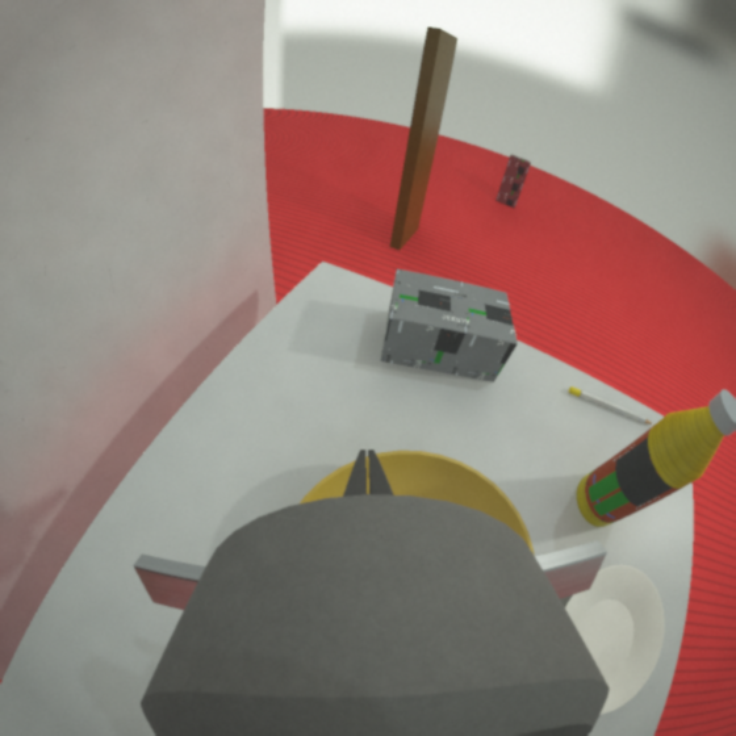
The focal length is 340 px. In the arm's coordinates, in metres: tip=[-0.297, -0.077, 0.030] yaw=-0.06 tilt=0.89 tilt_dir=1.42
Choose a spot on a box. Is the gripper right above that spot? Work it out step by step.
Box: at (448, 326)
Going straight down, the gripper lands at: (350, 521)
Error right in the image ≈ 0.087 m
Error up in the image ≈ 0.156 m
Image right, in the arm's axes = (cos(yaw), sin(yaw)) = (cos(-0.06), sin(-0.06)) = (0.998, -0.060)
Image up, in the arm's axes = (-sin(yaw), cos(yaw)) = (0.060, 0.998)
Move = error right × image right + error up × image up = 0.087 × (0.998, -0.060) + 0.156 × (0.060, 0.998) = (0.096, 0.150) m
Target = tip + move = (-0.297, -0.077) + (0.096, 0.150) = (-0.201, 0.073) m
Length of the move = √(0.096² + 0.150²) = 0.178 m
Lined up (within 0.02 m)? 0.178 ≥ 0.02, so no
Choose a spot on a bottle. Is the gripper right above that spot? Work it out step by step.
Bottle: at (656, 461)
Going straight down, the gripper lands at: (350, 521)
Error right in the image ≈ 0.218 m
Error up in the image ≈ -0.006 m (measured in the arm's xy plane; from this camera angle, the point appears above the landing spot)
Image right, in the arm's axes = (cos(yaw), sin(yaw)) = (cos(-0.06), sin(-0.06)) = (0.998, -0.060)
Image up, in the arm's axes = (-sin(yaw), cos(yaw)) = (0.060, 0.998)
Move = error right × image right + error up × image up = 0.218 × (0.998, -0.060) + (-0.006) × (0.060, 0.998) = (0.217, -0.019) m
Target = tip + move = (-0.297, -0.077) + (0.217, -0.019) = (-0.080, -0.096) m
Length of the move = √(0.217² + (-0.019)²) = 0.218 m
Lined up (within 0.02 m)? 0.218 ≥ 0.02, so no
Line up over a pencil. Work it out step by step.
Pencil: at (607, 405)
Going straight down, the gripper lands at: (350, 521)
Error right in the image ≈ 0.305 m
Error up in the image ≈ 0.105 m
Image right, in the arm's axes = (cos(yaw), sin(yaw)) = (cos(-0.06), sin(-0.06)) = (0.998, -0.060)
Image up, in the arm's axes = (-sin(yaw), cos(yaw)) = (0.060, 0.998)
Move = error right × image right + error up × image up = 0.305 × (0.998, -0.060) + 0.105 × (0.060, 0.998) = (0.311, 0.086) m
Target = tip + move = (-0.297, -0.077) + (0.311, 0.086) = (0.014, 0.009) m
Length of the move = √(0.311² + 0.086²) = 0.323 m
Lined up already (within 0.02 m)? 0.323 ≥ 0.02, so no
